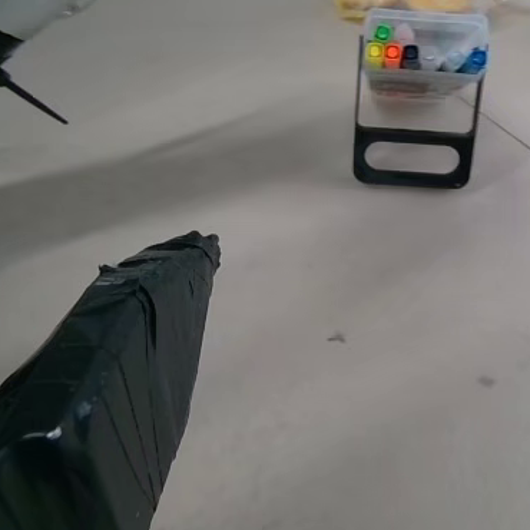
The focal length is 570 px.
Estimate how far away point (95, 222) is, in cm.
34.1
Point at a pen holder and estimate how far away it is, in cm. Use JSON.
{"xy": [426, 105], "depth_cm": 45.3}
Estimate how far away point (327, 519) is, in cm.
22.6
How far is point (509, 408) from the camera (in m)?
0.27
